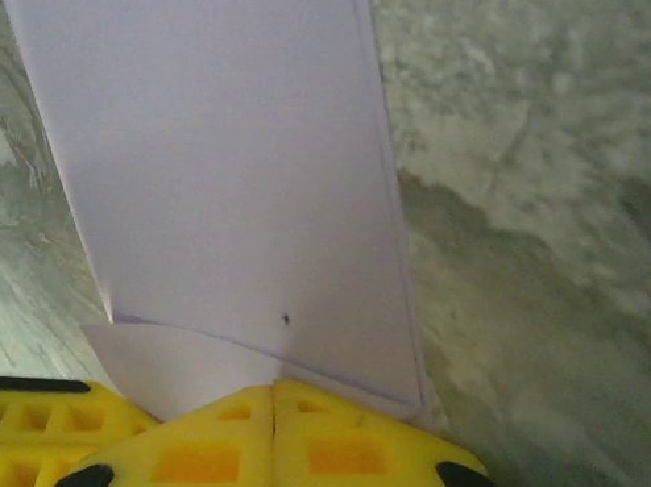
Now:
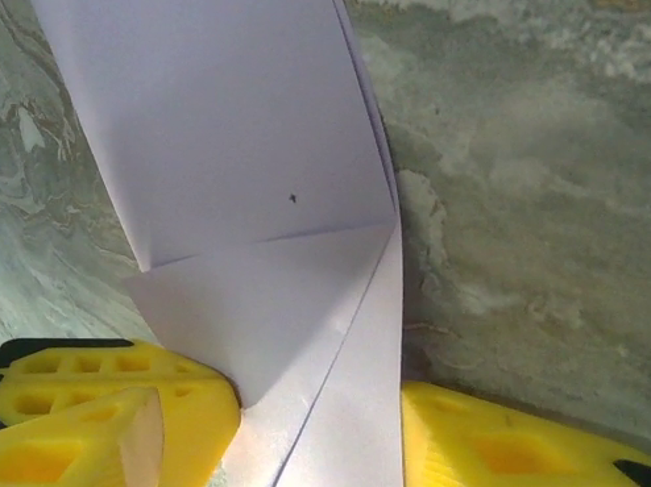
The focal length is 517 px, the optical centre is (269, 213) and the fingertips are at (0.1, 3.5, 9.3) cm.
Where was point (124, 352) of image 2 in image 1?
[78, 400]
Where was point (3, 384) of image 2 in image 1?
out of view
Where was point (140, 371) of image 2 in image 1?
[91, 432]
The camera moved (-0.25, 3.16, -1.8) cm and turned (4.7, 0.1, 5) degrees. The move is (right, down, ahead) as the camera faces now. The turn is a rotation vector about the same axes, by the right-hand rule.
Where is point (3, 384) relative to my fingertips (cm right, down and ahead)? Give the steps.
Same point in image 1: out of view, so can't triangulate
Estimated depth ≈ 13.5 cm
Right of the camera = (x - centre x) * depth / focal length = (3 - 269) * 13.5 / 517 = -6.9 cm
Down from the camera = (y - centre y) * depth / focal length = (384 - 213) * 13.5 / 517 = 4.5 cm
Offset = (right, down, depth) - fingertips = (-6.9, 4.5, 13.5) - (0.1, 3.5, 9.3) = (-7.0, 1.0, 4.2) cm
Would the fingertips close on that exact spot? no
